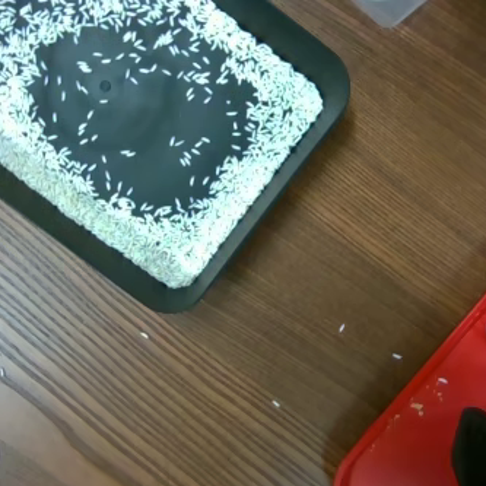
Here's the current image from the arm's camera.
<question>The red tray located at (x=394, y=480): left or right of the hand?</question>
<answer>Right.</answer>
<question>how far is the red tray in front of gripper along the direction its pointing</question>
<answer>Roughly 6.7 inches.</answer>
